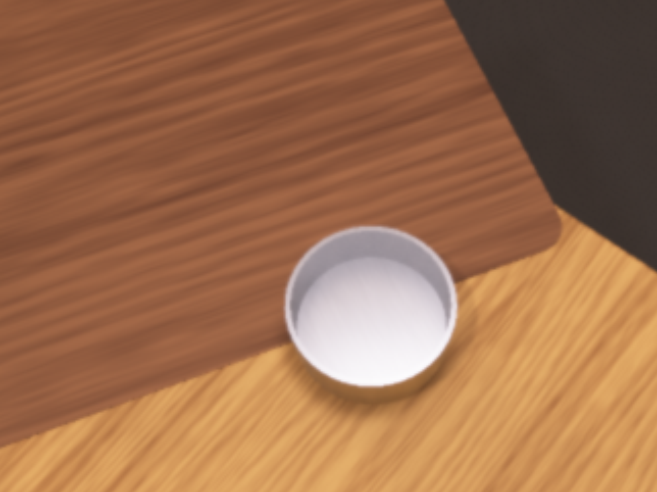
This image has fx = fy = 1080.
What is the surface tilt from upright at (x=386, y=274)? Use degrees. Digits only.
90
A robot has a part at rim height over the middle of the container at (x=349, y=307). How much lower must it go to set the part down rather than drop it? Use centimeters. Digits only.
2
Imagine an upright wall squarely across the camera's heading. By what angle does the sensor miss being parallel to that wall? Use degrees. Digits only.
64
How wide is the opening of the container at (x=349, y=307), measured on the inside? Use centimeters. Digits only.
6
